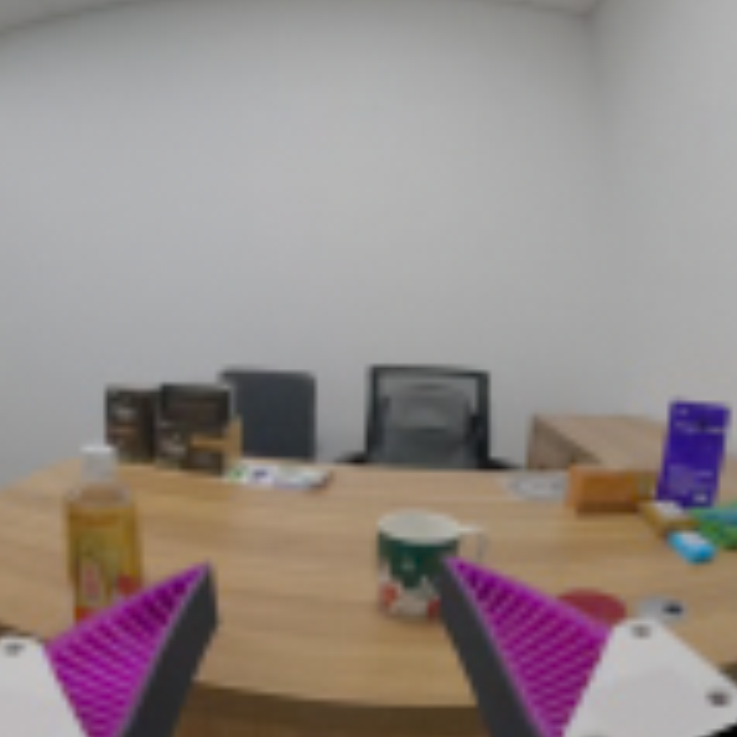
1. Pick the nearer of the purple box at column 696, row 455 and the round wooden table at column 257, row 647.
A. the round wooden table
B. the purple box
A. the round wooden table
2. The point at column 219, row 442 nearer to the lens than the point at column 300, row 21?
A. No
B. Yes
B. Yes
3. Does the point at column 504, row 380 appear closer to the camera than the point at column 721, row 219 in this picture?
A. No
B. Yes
A. No
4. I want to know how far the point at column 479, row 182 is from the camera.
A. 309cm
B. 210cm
B. 210cm
